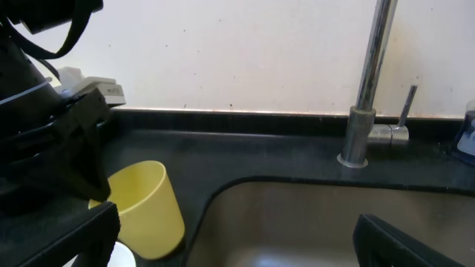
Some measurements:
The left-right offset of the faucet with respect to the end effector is one hundred ninety-eight millimetres to the right.
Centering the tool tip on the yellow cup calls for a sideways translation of one hundred nine millimetres to the left.
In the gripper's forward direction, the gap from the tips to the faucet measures two hundred sixty-nine millimetres.
